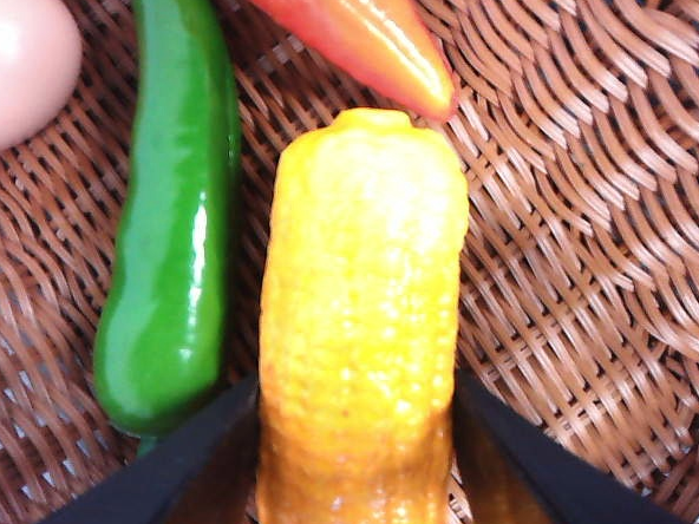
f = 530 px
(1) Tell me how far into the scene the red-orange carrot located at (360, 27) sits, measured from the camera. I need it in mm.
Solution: 135 millimeters
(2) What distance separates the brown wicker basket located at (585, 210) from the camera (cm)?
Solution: 14.3 centimeters
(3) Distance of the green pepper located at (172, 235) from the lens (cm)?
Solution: 13.5 centimeters
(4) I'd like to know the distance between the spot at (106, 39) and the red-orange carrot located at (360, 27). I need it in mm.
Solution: 88 millimeters
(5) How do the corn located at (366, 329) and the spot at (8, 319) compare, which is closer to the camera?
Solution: the corn located at (366, 329)
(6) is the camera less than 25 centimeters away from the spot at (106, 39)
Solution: yes
